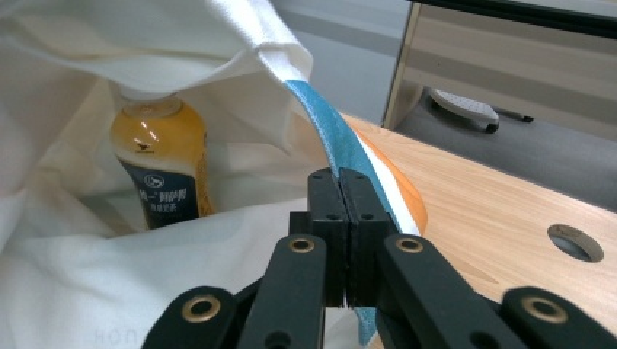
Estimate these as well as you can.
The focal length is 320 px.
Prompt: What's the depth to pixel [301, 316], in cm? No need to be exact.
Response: 5

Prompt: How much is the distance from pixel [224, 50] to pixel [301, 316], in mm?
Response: 118

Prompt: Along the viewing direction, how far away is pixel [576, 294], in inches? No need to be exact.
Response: 11

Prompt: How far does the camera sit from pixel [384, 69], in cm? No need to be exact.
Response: 137

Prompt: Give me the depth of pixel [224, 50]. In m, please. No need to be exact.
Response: 0.13

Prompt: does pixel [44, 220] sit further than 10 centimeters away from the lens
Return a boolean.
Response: True

